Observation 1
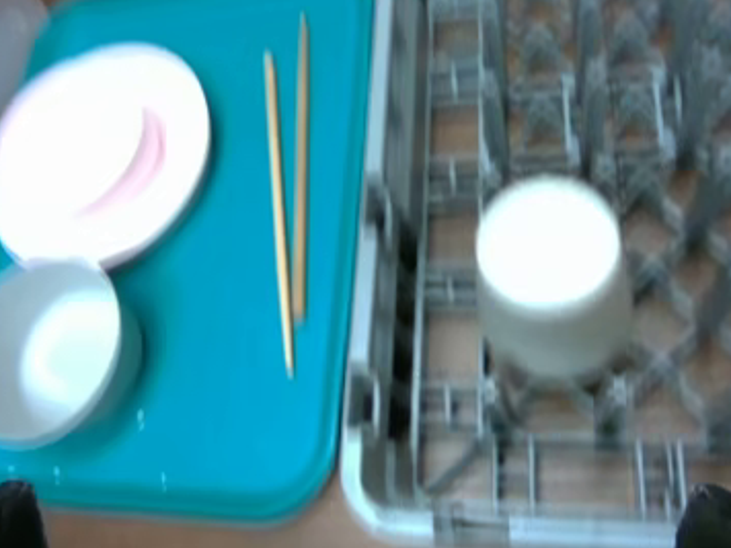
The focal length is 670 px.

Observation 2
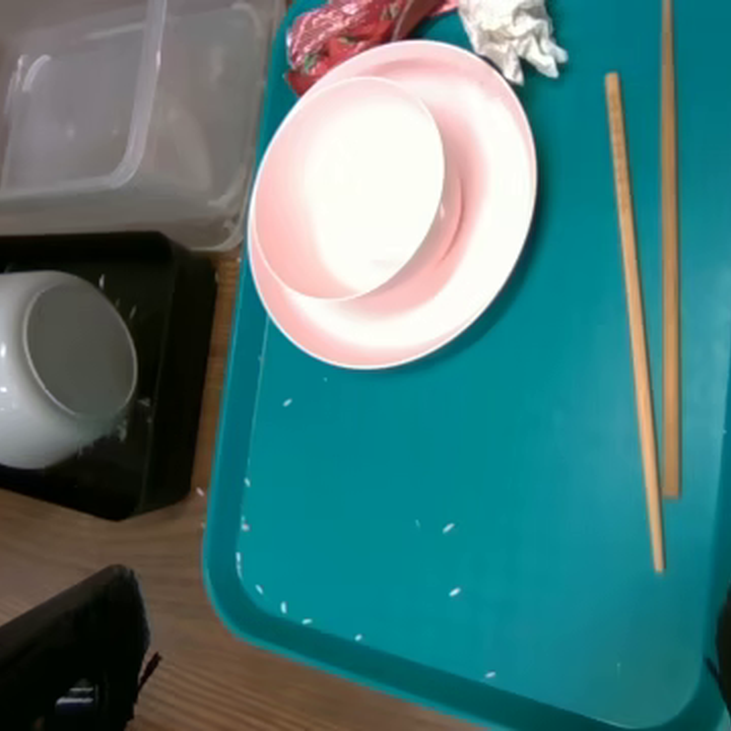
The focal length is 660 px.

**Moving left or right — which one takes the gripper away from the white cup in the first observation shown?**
Left

